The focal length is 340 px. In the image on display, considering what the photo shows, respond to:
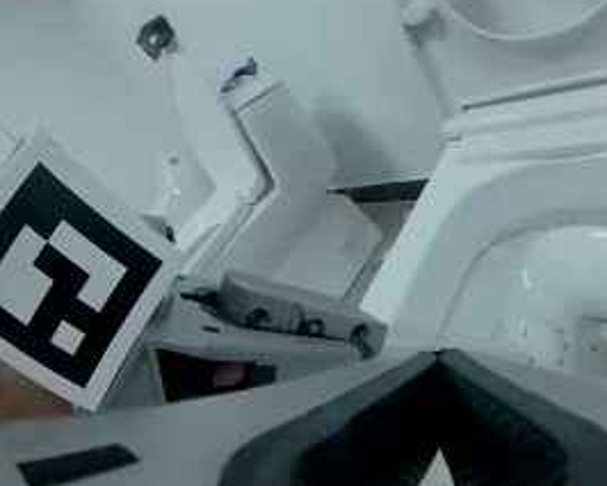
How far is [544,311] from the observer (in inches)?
15.37

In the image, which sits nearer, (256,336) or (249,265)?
(256,336)

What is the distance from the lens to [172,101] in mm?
1926

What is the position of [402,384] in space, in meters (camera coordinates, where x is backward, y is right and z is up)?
(-0.088, 0.024, -0.038)

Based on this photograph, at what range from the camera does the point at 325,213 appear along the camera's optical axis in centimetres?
108.9

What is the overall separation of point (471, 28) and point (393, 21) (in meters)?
0.49

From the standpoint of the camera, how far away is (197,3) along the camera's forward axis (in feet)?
3.75

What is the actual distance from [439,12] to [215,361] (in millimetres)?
412

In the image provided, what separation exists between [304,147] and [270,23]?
42.3 cm

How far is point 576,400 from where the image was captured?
61 mm

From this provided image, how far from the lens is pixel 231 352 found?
0.16 meters

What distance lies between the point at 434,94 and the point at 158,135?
2483 millimetres

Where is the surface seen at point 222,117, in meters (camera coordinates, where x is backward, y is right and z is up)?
(-0.894, -0.221, 0.313)

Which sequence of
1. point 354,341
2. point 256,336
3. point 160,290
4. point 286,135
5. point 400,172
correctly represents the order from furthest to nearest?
point 400,172, point 286,135, point 354,341, point 256,336, point 160,290

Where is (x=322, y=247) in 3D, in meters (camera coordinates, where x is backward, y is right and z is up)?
(-1.093, 0.058, -0.015)

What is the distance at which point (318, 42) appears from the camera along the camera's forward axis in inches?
35.99

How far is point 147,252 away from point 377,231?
43.83 inches

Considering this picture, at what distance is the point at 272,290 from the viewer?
0.661 feet

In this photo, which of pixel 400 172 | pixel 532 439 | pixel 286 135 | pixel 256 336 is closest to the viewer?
pixel 532 439

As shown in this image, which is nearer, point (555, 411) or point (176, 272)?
point (555, 411)

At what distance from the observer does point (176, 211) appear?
6.012ft

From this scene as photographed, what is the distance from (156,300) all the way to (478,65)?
0.41 metres

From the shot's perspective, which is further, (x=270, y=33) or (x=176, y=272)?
(x=270, y=33)
